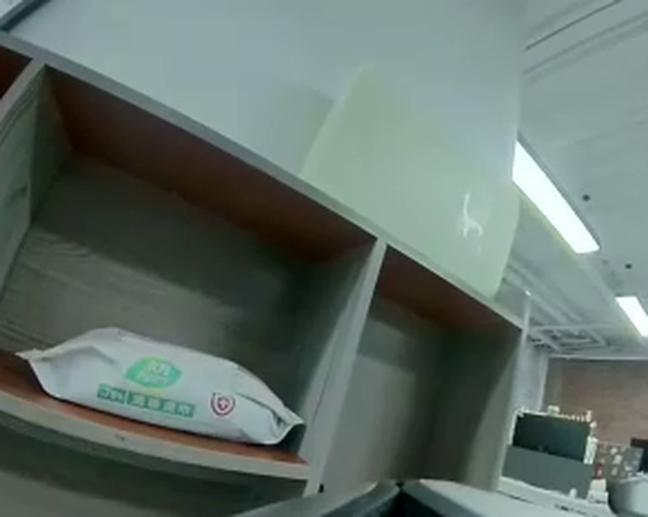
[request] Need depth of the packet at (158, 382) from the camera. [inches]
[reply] 8.6 inches
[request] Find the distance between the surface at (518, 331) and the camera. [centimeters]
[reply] 38.6 centimeters
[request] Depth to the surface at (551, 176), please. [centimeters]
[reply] 157.9 centimeters
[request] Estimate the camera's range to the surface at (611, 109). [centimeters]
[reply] 141.0 centimeters
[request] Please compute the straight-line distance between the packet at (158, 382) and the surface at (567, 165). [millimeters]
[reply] 2509 millimeters
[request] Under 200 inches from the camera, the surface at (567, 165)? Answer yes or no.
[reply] yes
